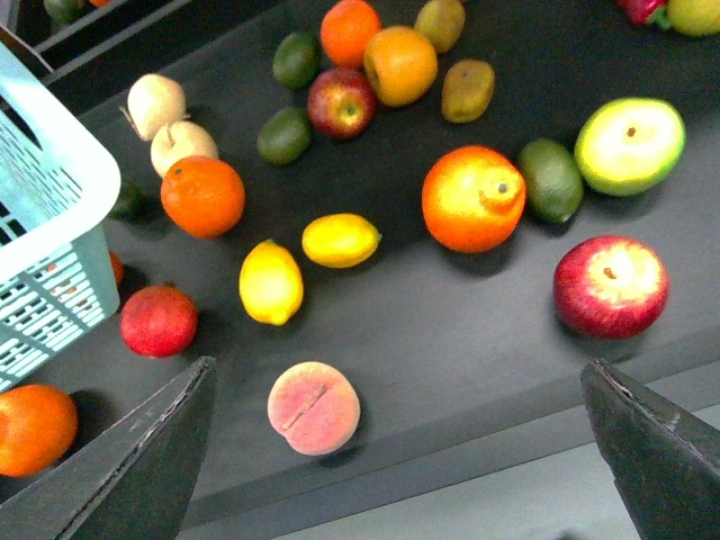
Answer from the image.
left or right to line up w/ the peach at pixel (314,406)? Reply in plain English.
Aligning the TCP with the peach at pixel (314,406) requires a shift to the left.

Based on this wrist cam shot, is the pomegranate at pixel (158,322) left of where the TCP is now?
Yes

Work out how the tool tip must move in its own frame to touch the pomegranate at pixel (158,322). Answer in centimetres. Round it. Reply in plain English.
In the end effector's own frame, reaching the pomegranate at pixel (158,322) takes a move of 21 cm left, 20 cm down and 29 cm forward.

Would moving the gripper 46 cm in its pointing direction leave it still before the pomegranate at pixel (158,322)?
No

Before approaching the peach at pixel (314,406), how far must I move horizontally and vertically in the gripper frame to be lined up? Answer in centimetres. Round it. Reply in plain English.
The in-plane displacement from the gripper axis to the peach at pixel (314,406) amounts to 5 cm left and 21 cm down.

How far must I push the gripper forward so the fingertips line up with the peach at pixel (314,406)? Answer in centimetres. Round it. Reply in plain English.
The approach depth from the fingertips to the peach at pixel (314,406) is about 19 cm.

